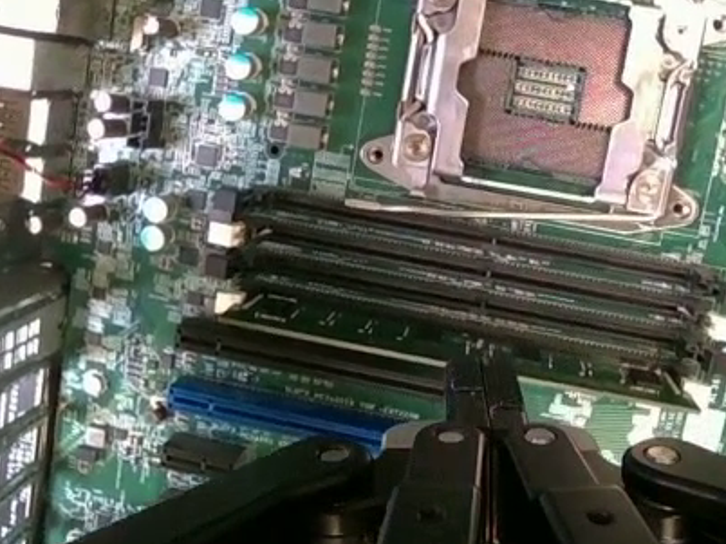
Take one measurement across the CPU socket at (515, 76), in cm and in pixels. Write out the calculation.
Physical size ≈ 8.2 cm
Endpoints: (409, 60), (687, 104)
Apparent size = √((687 − 409)² + (104 − 60)²) = 281 px
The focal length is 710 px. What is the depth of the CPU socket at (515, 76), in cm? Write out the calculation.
Depth = focal length × physical size / apparent size = 710 × 8.2 / 281 = 20.7 cm
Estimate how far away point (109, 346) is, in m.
0.236
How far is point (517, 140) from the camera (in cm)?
21.2
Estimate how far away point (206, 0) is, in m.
0.219
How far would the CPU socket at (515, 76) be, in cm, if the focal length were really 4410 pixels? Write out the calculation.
Depth = focal length × physical size / apparent size = 4410 × 8.2 / 281 = 128.7 cm
